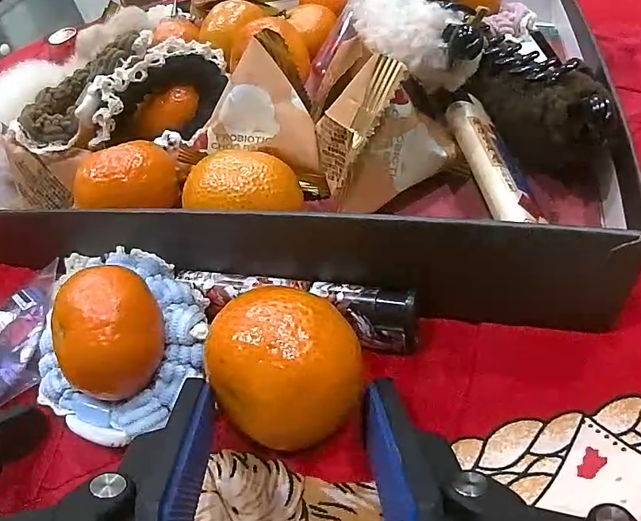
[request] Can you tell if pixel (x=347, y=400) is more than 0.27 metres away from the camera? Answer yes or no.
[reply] No.
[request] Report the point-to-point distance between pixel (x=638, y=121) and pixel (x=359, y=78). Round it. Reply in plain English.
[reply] About 0.13 metres.
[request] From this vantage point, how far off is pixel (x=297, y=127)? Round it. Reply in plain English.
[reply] Roughly 0.16 metres.
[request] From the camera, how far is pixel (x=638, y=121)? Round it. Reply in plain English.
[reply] Roughly 0.17 metres from the viewpoint.
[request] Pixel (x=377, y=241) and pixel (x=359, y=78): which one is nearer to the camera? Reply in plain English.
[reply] pixel (x=377, y=241)
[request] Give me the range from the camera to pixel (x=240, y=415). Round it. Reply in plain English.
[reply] It's 0.11 metres away.
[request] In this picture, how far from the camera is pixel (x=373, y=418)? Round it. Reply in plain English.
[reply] I'd estimate 0.10 metres.
